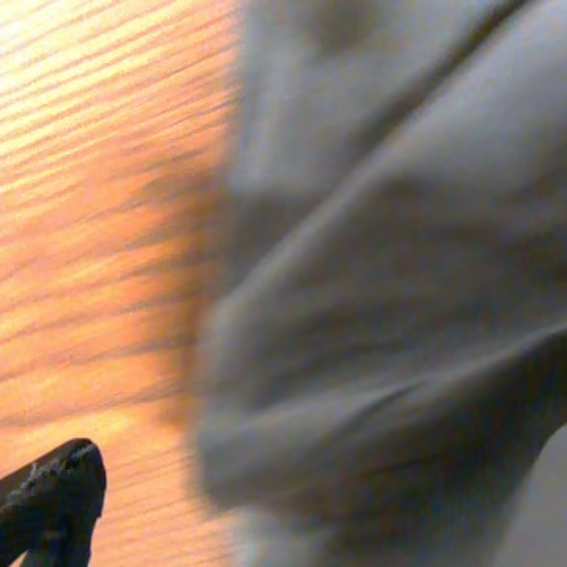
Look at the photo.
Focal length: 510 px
Relative to where the gripper currently aims, the grey cloth at (526,180) lies 2 inches right and 1 inch up.
Depth-wise, along the approach, the grey cloth at (526,180) lies in front of the fingers by 3 inches.
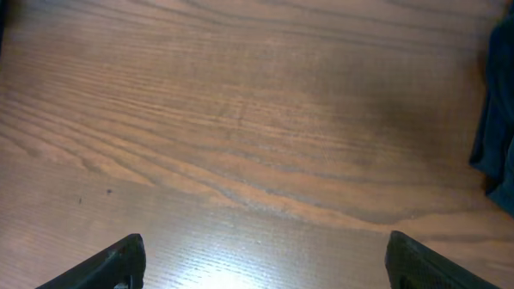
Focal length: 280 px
Depth-wise, along the approach, the navy garment at (504,157) lies in front of the fingers by 6 inches.
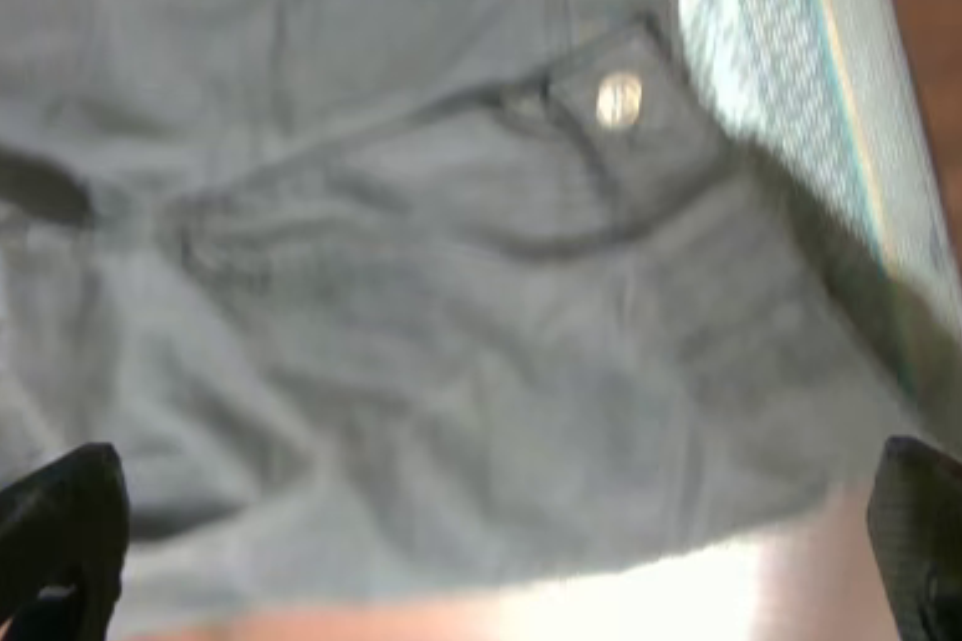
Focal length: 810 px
Depth-wise, along the approach, the grey cloth at (219,13) lies in front of the fingers by 11 inches.
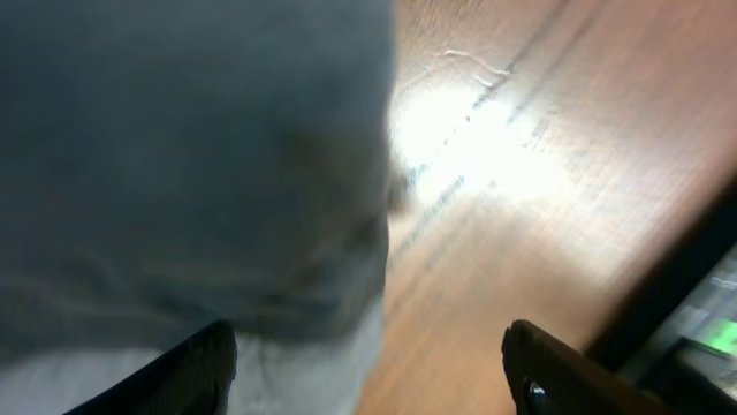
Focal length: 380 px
Depth-wise, along the approach, the navy garment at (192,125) lies in front of the fingers by 1 inch.
